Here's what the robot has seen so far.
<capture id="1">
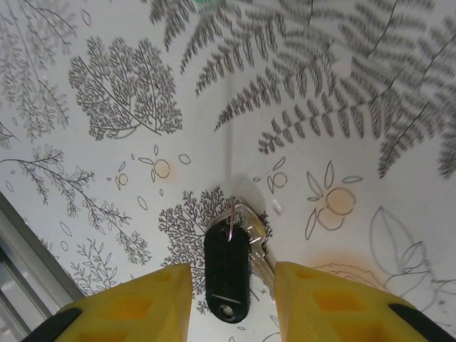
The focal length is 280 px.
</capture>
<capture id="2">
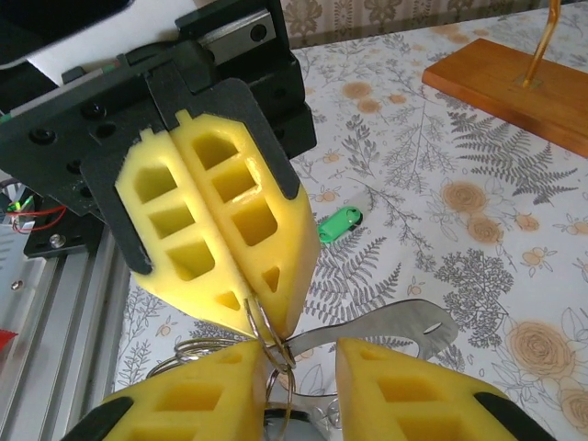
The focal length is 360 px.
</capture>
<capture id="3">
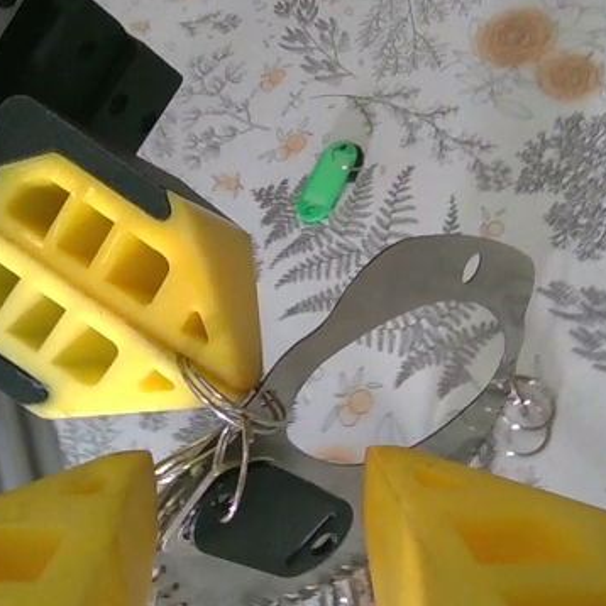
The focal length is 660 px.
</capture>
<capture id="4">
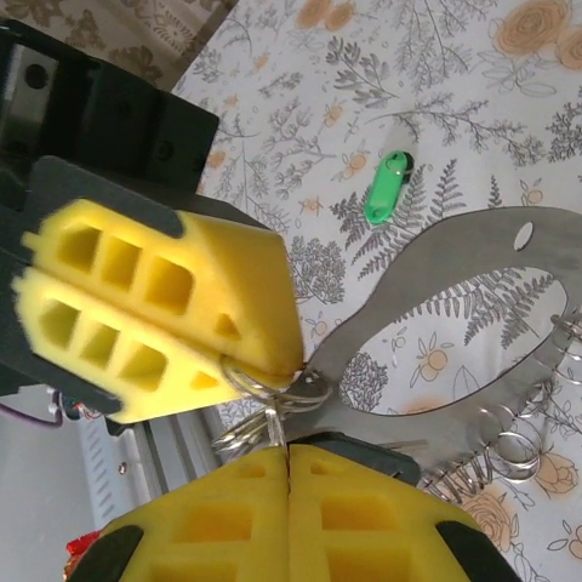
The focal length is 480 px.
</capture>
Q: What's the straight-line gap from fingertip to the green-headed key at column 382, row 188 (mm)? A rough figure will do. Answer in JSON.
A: {"estimate_mm": 244}
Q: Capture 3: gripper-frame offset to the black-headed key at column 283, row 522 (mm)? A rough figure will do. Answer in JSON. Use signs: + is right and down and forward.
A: {"right_mm": 6, "down_mm": 51, "forward_mm": 37}
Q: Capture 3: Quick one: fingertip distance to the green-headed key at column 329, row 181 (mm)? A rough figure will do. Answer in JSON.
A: {"estimate_mm": 264}
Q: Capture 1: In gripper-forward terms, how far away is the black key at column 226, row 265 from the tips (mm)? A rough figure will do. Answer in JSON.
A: {"estimate_mm": 25}
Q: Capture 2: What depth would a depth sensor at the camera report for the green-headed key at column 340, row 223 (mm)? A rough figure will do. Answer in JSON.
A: {"estimate_mm": 330}
